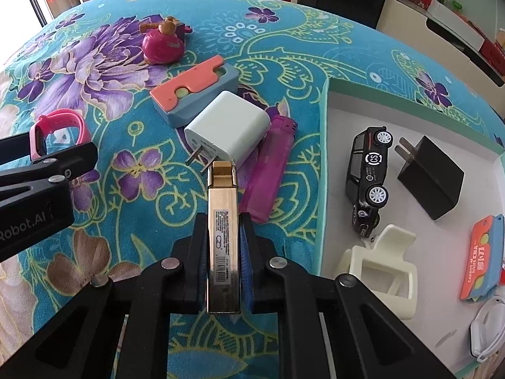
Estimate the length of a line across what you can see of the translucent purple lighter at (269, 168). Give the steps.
Real size ≈ 1.9 cm
Endpoints: (255, 163), (283, 174)
Size in the image = √((283 - 255)² + (174 - 163)²) = 30 px
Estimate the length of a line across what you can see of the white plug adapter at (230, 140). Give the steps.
Real size ≈ 4.2 cm
Endpoints: (198, 115), (248, 155)
Size in the image = √((248 - 198)² + (155 - 115)²) = 64 px
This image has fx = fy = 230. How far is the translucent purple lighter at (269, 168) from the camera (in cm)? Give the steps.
Distance = focal length · real size / size in the image = 230 · 1.9 / 30 = 14.6 cm
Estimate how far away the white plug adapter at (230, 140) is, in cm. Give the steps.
Distance = focal length · real size / size in the image = 230 · 4.2 / 64 = 15.1 cm
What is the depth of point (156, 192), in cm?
14.5
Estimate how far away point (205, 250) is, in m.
0.09
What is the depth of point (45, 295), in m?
0.10
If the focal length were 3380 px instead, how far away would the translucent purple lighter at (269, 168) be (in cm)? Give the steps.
Distance = focal length · real size / size in the image = 3380 · 1.9 / 30 = 214.1 cm
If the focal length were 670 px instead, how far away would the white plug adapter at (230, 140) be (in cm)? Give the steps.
Distance = focal length · real size / size in the image = 670 · 4.2 / 64 = 44.0 cm
